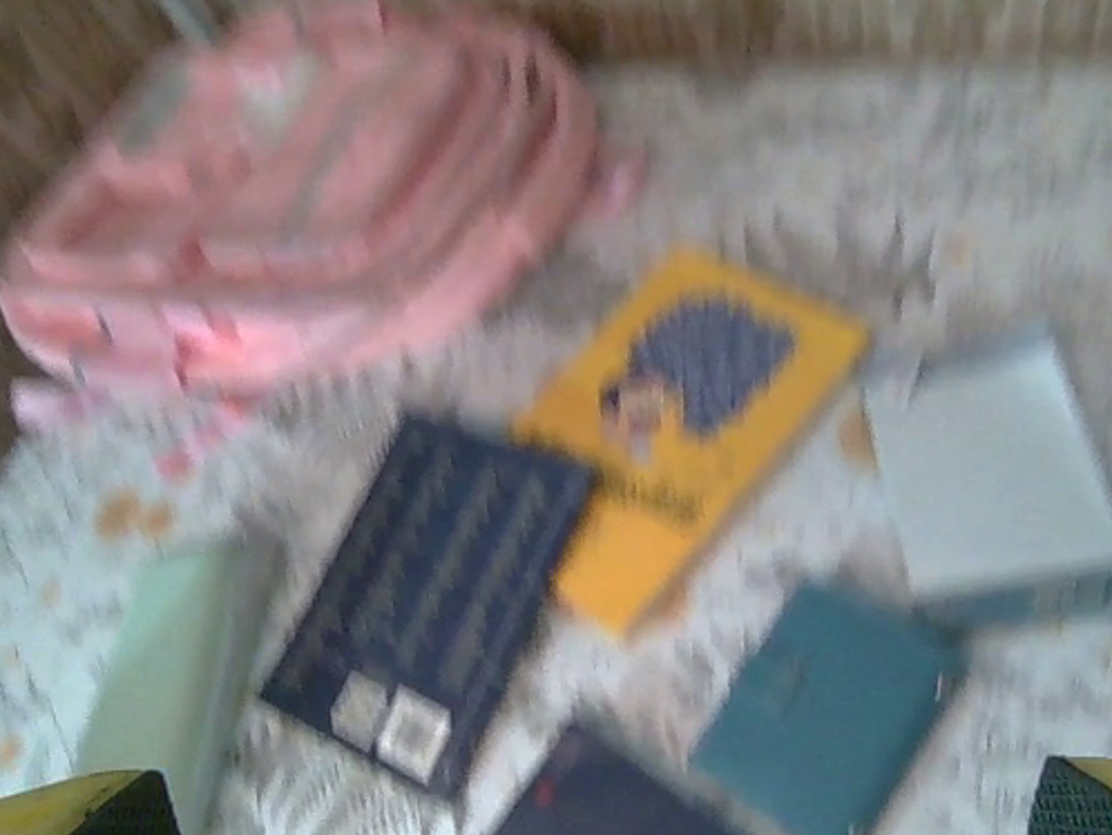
**Question:** Which horizontal direction in the camera image points from the yellow book near 715,362 toward the thin navy book near 409,641: right or left?
**Answer:** left

**Question:** Suppose the thin navy book near 409,641 leans over sideways onto the yellow book near 715,362. Which side of the thin navy book near 409,641 should be propped, right or left, camera's view?
**Answer:** right

